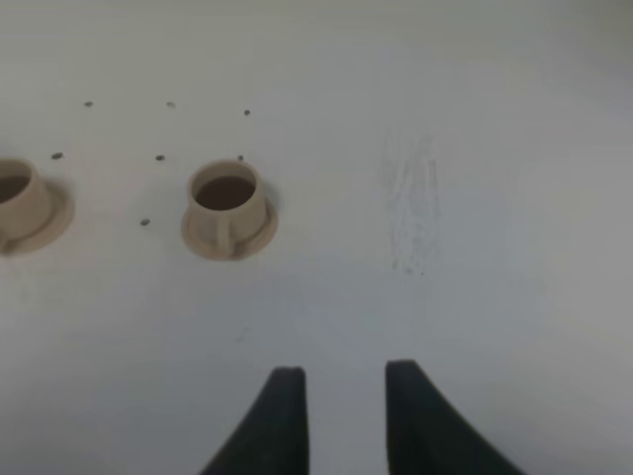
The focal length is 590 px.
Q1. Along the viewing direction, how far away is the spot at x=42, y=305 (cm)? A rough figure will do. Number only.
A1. 42

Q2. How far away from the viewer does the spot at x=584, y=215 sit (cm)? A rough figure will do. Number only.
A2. 46

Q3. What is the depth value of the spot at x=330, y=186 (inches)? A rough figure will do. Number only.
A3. 19

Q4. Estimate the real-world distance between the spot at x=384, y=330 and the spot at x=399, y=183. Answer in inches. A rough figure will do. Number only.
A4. 5

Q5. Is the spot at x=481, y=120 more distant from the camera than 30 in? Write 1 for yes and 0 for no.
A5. 0

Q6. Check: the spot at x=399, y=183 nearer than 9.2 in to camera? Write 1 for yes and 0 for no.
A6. 0

